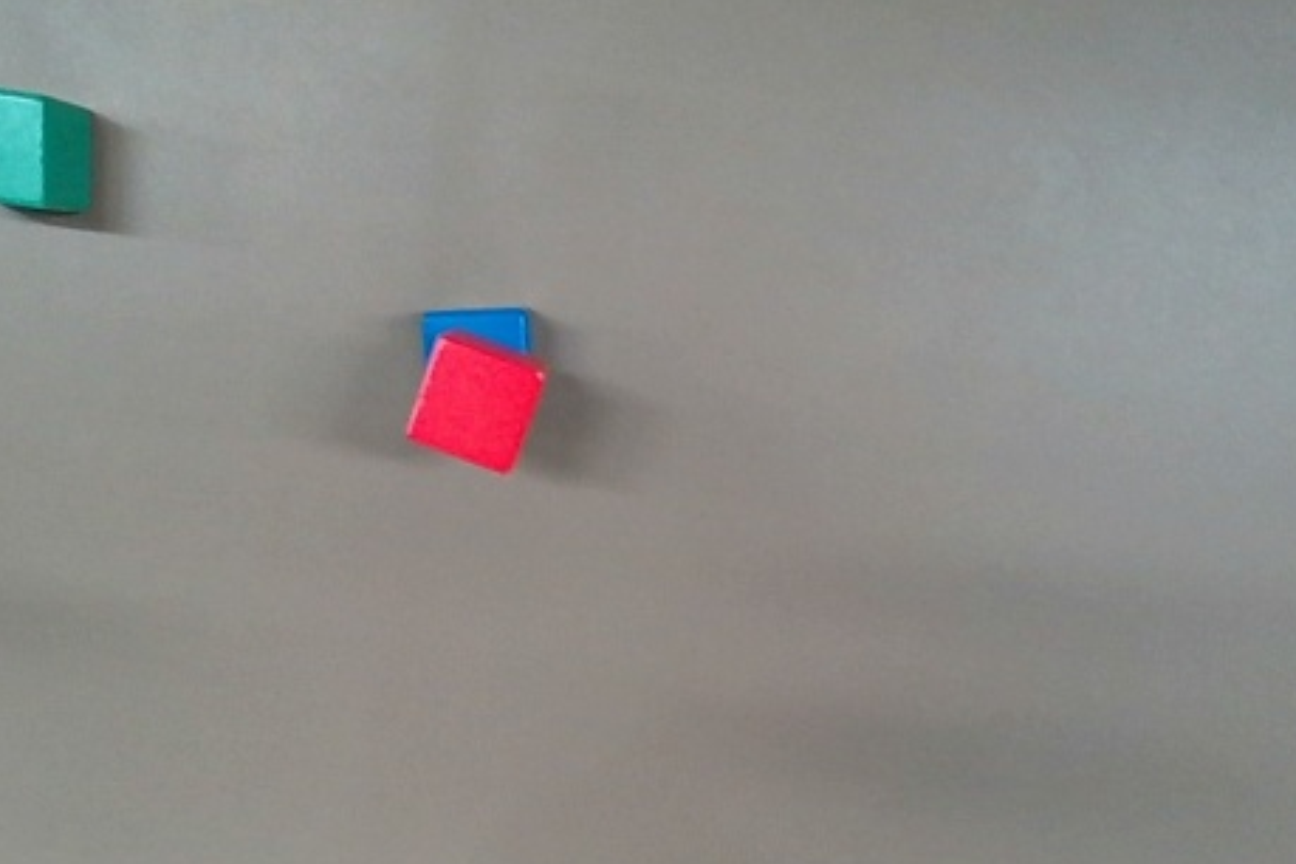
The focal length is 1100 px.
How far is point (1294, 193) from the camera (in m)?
0.545
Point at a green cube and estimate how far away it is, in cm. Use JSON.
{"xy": [9, 145], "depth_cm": 49.6}
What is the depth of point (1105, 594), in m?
0.604
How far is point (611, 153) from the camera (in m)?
0.542
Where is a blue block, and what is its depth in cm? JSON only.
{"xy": [498, 326], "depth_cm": 52.0}
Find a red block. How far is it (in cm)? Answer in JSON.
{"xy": [481, 391], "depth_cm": 47.9}
